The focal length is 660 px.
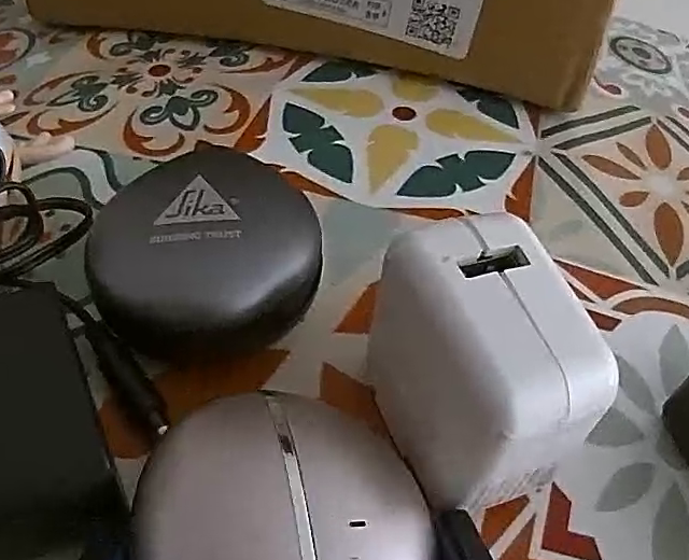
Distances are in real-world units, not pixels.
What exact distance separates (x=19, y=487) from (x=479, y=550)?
77mm

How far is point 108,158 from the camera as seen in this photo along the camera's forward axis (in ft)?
0.646

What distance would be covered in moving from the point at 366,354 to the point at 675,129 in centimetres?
16.9

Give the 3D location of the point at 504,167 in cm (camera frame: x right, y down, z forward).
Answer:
(5.0, -3.6, 20.3)

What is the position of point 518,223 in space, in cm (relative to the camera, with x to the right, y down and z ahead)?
(3.2, -1.1, 12.0)

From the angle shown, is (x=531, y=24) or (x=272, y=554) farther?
(x=531, y=24)

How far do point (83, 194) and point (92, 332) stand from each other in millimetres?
58

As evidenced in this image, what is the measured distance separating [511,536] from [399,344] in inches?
1.83

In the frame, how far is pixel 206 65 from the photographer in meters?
0.235

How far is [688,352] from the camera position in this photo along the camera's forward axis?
0.159 metres

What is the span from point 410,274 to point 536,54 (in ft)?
0.428

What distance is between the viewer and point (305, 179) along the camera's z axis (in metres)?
0.192

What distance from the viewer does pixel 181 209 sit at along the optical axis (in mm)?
141

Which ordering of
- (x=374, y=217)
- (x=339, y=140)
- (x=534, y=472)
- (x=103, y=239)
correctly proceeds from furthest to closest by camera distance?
1. (x=339, y=140)
2. (x=374, y=217)
3. (x=103, y=239)
4. (x=534, y=472)

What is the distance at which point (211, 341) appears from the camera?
133mm

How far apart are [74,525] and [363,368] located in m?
0.073

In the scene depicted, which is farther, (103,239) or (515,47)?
(515,47)

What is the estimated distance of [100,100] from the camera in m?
0.217

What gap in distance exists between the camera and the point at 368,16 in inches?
8.49

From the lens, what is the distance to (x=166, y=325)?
0.130 metres

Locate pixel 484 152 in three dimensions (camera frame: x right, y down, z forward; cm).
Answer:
(4.5, -4.1, 20.7)

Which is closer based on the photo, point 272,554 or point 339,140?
point 272,554

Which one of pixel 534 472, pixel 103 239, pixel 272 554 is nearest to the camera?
pixel 272 554
